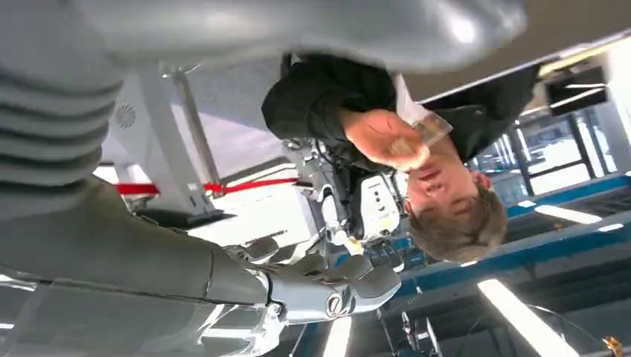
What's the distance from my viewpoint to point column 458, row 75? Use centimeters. 26.3 centimeters
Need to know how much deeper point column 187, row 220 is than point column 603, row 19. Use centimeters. 93.5 centimeters
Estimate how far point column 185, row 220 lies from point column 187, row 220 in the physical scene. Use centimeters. 0.8 centimeters
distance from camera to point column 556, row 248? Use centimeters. 353.1 centimeters
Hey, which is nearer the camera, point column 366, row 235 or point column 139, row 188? point column 139, row 188
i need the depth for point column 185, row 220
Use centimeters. 117.8 centimeters
